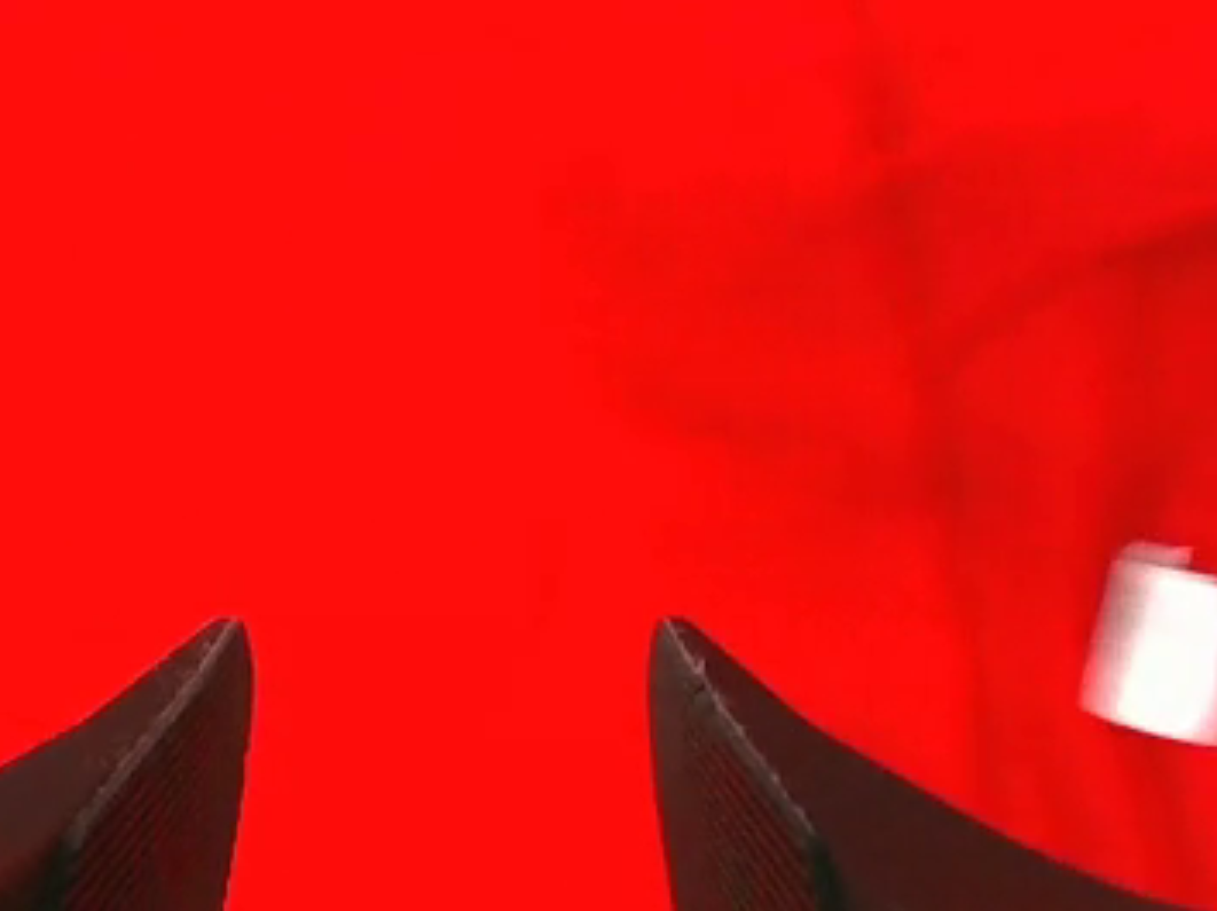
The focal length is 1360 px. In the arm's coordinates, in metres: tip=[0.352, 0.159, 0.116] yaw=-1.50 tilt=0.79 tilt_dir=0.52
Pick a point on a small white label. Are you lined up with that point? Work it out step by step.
Small white label: at (1180, 644)
Spot straight below the gripper: (675, 496)
Offset right in the picture: about 0.081 m
Offset up in the picture: about -0.018 m
Picture right, in the arm's axes = (cos(yaw), sin(yaw)) = (cos(-1.50), sin(-1.50)) = (0.071, -0.997)
Picture up, in the arm's axes = (-sin(yaw), cos(yaw)) = (0.997, 0.071)
Move = offset right * picture right + offset up * picture up = 0.081 * (0.071, -0.997) + (-0.018) * (0.997, 0.071) = (-0.012, -0.082) m
Target = tip + move = (0.352, 0.159) + (-0.012, -0.082) = (0.340, 0.077) m
Distance to move = sqrt((-0.012)^2 + (-0.082)^2) = 0.083 m
Lined up (within 0.02 m)? 0.083 >= 0.02, so no
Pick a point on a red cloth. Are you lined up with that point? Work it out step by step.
Red cloth: at (445, 163)
Spot straight below the gripper: (675, 496)
Offset right in the picture: about -0.043 m
Offset up in the picture: about 0.057 m
Picture right, in the arm's axes = (cos(yaw), sin(yaw)) = (cos(-1.50), sin(-1.50)) = (0.071, -0.997)
Picture up, in the arm's axes = (-sin(yaw), cos(yaw)) = (0.997, 0.071)
Move = offset right * picture right + offset up * picture up = -0.043 * (0.071, -0.997) + 0.057 * (0.997, 0.071) = (0.054, 0.047) m
Target = tip + move = (0.352, 0.159) + (0.054, 0.047) = (0.406, 0.206) m
Distance to move = sqrt(0.054^2 + 0.047^2) = 0.072 m
Lined up (within 0.02 m)? 0.072 >= 0.02, so no
